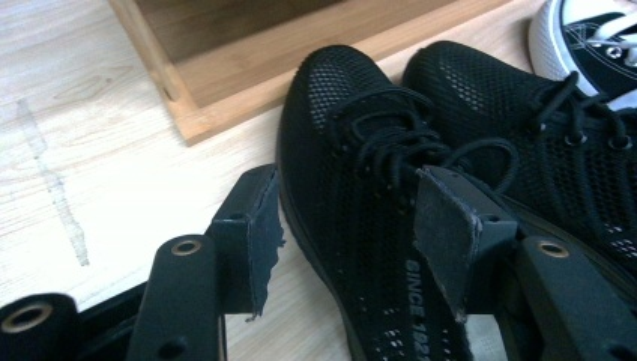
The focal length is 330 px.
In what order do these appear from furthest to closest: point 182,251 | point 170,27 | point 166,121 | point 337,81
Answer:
point 170,27 > point 166,121 > point 337,81 > point 182,251

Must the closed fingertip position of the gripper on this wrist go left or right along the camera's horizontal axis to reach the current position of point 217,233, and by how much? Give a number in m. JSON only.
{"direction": "left", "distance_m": 0.033}

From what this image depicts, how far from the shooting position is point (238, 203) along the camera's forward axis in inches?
3.22

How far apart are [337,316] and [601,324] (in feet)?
0.542

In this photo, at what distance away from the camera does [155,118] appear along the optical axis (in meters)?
0.253

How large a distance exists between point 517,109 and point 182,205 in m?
0.223

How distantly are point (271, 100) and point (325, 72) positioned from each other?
0.064 metres

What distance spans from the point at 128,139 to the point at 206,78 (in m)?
0.076

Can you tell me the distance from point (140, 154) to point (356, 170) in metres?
0.169

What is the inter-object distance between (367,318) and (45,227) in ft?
0.694

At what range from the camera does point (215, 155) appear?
0.243 metres

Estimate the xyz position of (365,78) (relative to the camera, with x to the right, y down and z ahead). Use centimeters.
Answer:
(3.0, -6.5, 20.9)

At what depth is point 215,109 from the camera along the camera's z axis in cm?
24.8

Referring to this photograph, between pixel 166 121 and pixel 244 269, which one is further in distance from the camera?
pixel 166 121

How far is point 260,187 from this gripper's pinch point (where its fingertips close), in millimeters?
35

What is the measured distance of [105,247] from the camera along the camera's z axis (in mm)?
208

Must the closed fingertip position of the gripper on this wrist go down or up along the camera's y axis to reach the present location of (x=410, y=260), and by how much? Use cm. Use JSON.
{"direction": "down", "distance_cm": 2.6}

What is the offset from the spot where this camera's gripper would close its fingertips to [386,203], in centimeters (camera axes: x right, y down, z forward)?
(2.2, 0.3, 3.7)

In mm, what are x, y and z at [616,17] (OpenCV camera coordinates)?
(247, -136, 270)

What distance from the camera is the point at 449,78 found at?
8.62 inches

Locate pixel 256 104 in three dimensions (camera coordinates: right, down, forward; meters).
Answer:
(-0.049, -0.059, 0.254)

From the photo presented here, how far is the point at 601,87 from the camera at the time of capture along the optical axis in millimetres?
256

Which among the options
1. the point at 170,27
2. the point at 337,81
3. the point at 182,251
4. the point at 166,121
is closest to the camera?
the point at 182,251

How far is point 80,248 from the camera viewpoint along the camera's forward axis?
207 millimetres

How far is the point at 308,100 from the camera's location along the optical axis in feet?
0.660

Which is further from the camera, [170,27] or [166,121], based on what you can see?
[170,27]

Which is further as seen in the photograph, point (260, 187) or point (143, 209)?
point (143, 209)
